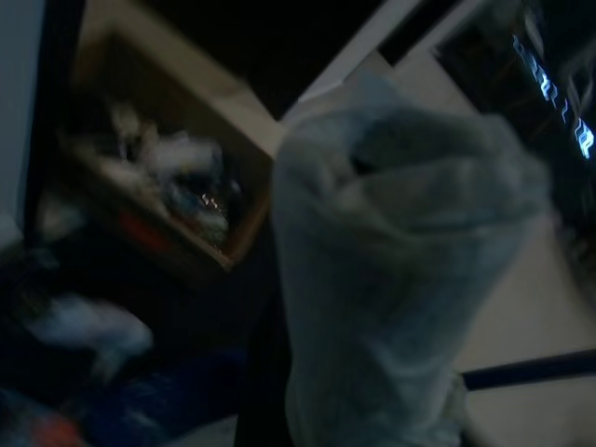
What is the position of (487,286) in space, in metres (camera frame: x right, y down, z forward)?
(0.040, 0.014, 0.079)

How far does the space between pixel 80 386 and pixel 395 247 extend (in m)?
0.581

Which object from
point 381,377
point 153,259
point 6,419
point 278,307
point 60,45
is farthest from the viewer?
point 153,259

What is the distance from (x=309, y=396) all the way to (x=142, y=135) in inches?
28.59

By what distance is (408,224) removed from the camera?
0.086m

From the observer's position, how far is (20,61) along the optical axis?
0.921 feet

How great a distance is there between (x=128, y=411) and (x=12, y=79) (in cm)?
46.6

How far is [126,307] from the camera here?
23.73 inches

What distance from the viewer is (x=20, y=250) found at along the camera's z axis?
1.788 feet

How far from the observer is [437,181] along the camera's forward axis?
8.8cm

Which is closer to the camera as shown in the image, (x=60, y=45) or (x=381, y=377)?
(x=381, y=377)

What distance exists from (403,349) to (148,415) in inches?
24.08

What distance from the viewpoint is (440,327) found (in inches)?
2.71

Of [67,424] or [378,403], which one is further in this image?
[67,424]

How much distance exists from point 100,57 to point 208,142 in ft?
0.777

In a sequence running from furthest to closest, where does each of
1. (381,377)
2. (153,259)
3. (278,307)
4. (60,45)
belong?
(153,259) > (60,45) > (278,307) > (381,377)

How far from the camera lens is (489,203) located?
8.5 centimetres

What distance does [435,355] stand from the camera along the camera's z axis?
70 mm

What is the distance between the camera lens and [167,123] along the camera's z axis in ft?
2.450

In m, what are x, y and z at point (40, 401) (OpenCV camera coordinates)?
(-0.339, 0.237, 0.487)

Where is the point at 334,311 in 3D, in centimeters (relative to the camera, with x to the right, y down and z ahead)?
(0.6, 1.7, 7.1)

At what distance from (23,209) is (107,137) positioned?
22.4cm

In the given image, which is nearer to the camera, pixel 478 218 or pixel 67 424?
pixel 478 218
